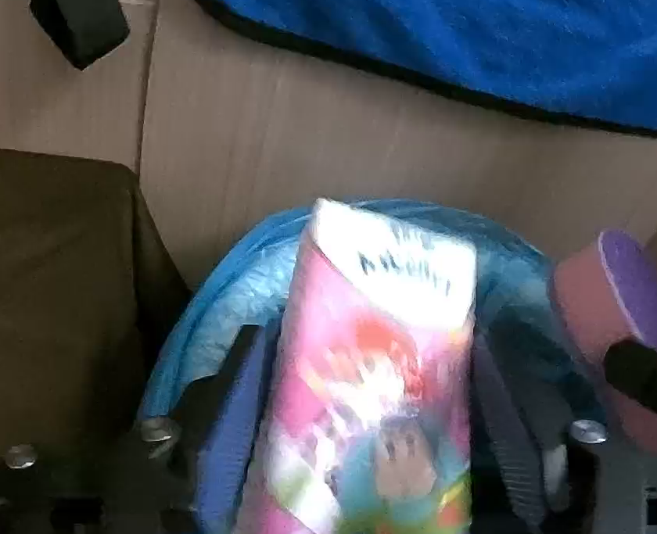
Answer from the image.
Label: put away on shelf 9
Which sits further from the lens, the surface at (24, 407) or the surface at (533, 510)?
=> the surface at (24, 407)
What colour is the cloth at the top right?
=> The cloth is bright blue with a black edge.
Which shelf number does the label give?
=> The label says shelf 9.
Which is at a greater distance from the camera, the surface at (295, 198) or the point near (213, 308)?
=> the surface at (295, 198)
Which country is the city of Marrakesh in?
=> Marrakesh is in Morocco.
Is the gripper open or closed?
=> Closed around a packet
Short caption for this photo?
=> Colourful pink packet held by a gripper
